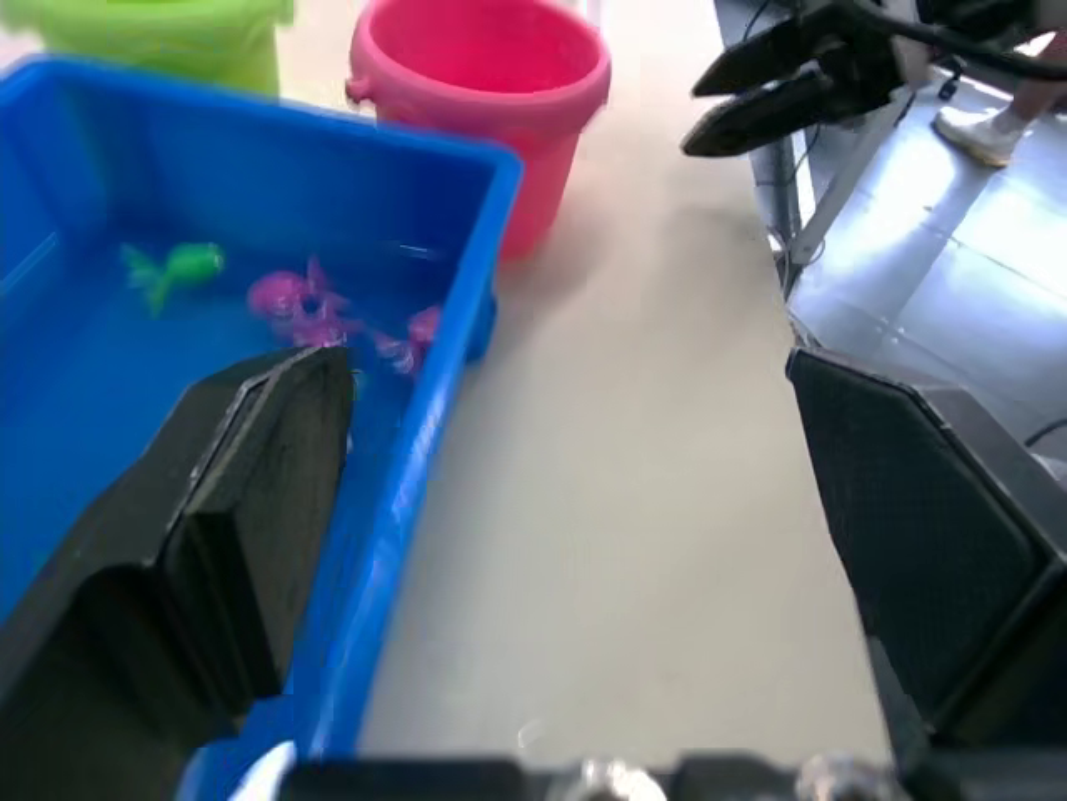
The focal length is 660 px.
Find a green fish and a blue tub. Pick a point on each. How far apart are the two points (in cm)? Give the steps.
Green fish: pixel (190, 266), depth ≈ 27.0 cm
Blue tub: pixel (117, 157), depth ≈ 26.3 cm
Gap in the image plane ≈ 5.1 cm
Depth gap = 27.0 - 26.3 = 0.7 cm
Total distance = sqrt(gap in the image plane^2 + depth gap^2) = sqrt(5.1^2 + 0.7^2) = 5.1 cm
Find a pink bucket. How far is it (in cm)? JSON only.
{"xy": [512, 74], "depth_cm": 33.2}
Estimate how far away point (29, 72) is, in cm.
24.1
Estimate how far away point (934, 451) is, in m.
0.07
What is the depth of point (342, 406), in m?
0.10
